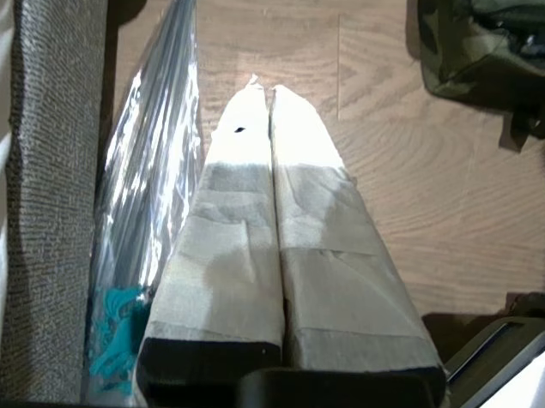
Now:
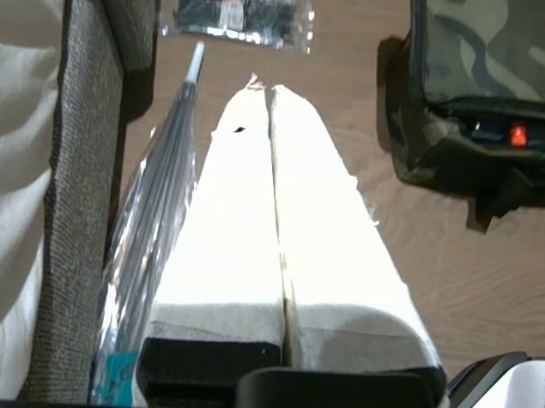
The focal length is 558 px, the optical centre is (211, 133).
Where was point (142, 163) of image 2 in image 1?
[137, 75]
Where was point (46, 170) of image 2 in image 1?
[5, 135]
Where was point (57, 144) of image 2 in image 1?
[20, 95]
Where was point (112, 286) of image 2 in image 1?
[107, 216]
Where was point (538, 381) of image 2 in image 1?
out of view
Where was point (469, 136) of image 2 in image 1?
[519, 52]
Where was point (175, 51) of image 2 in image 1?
out of view
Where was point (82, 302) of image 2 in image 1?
[70, 255]
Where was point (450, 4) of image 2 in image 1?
out of view
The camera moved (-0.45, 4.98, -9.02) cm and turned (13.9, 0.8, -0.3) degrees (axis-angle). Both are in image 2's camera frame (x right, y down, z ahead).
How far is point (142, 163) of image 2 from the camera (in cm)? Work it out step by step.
Same point in image 1: (137, 75)
Lens distortion: small
Corrected for the turn = (137, 75) rotated by (-13.9, -0.8, 0.3) degrees = (129, 211)
Disparity in y = 211 - 163 = 48 px
Pixels from centre = 211 - 133 = 78 px
Depth = (focal length * move down - pixels from centre * move ahead) / disparity = (558 * 4.98 - 78 * (-9.02)) / 48 = (2778.84 - (-703.56)) / 48 = 3482.4 / 48 = 72.5 cm
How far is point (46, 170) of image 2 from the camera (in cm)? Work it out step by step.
Same point in image 1: (5, 135)
Lens distortion: small
Corrected for the turn = (5, 135) rotated by (-13.9, -0.8, 0.3) degrees = (-11, 272)
Disparity in y = 272 - 170 = 102 px
Pixels from centre = 272 - 133 = 139 px
Depth = (focal length * move down - pixels from centre * move ahead) / disparity = (558 * 4.98 - 139 * (-9.02)) / 102 = (2778.84 - (-1253.78)) / 102 = 4032.62 / 102 = 39.5 cm
